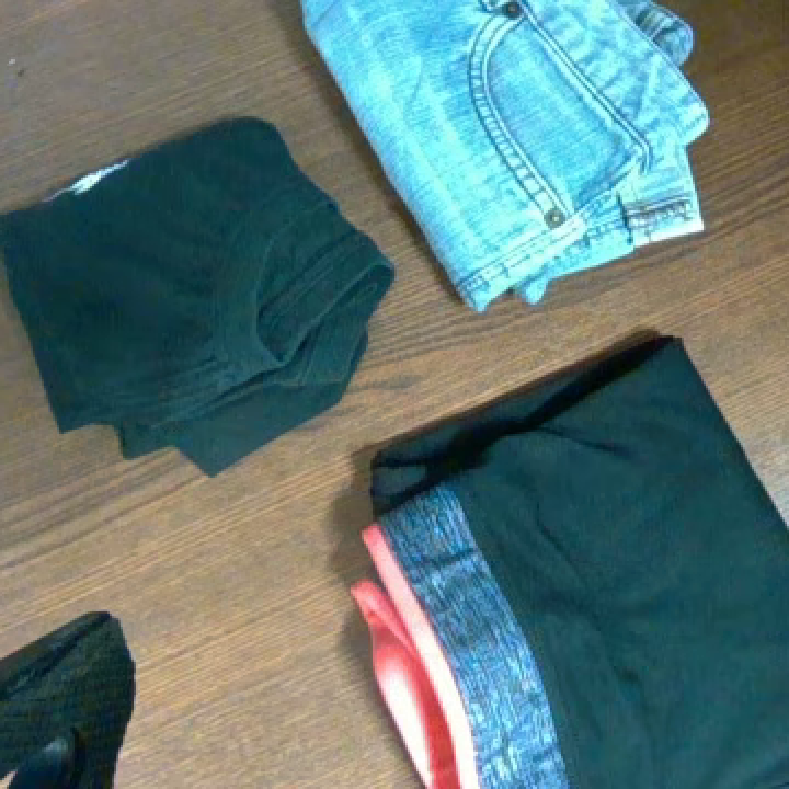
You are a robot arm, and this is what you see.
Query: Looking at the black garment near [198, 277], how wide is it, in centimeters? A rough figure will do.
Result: Roughly 16 centimeters
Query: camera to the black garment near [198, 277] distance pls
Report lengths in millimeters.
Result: Roughly 338 millimeters
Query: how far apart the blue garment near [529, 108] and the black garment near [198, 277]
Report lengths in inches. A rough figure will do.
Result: Roughly 7 inches
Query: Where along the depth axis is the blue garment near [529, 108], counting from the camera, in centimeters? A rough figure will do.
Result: Roughly 35 centimeters
